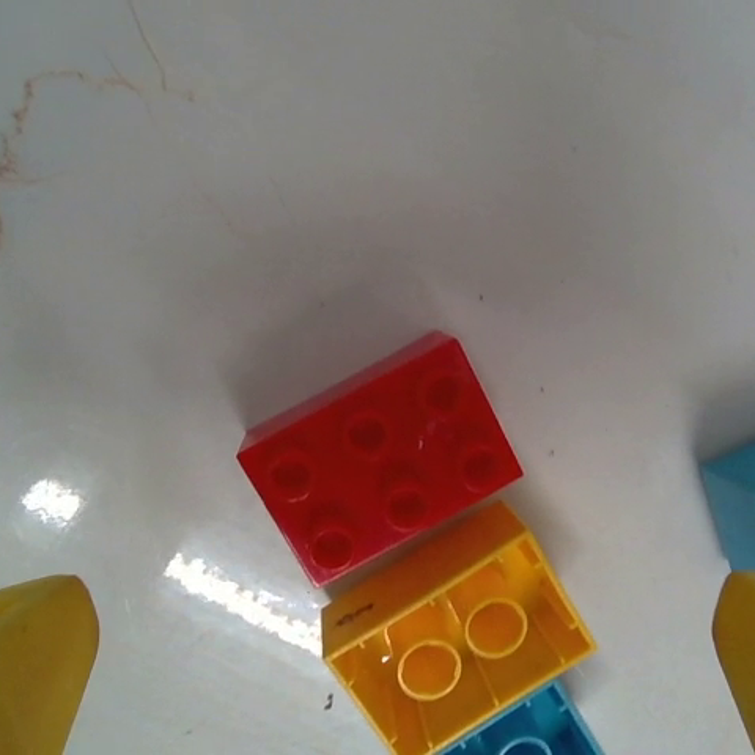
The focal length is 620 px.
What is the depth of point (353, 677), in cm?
12.1
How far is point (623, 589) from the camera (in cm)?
15.2
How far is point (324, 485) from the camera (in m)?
0.119
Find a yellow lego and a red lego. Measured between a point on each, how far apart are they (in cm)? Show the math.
Yellow lego: at (466, 625), depth ≈ 12.3 cm
Red lego: at (400, 447), depth ≈ 12.0 cm
Offset in the image plane ≈ 3.8 cm
Depth offset = 12.3 − 12.0 = 0.3 cm
Straight-line distance = √(offset in the image plane² + depth offset²) = √(3.8² + 0.3²) = 3.8 cm
